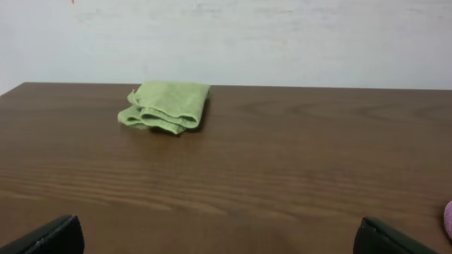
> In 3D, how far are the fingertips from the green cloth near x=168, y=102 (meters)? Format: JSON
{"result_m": 0.402}
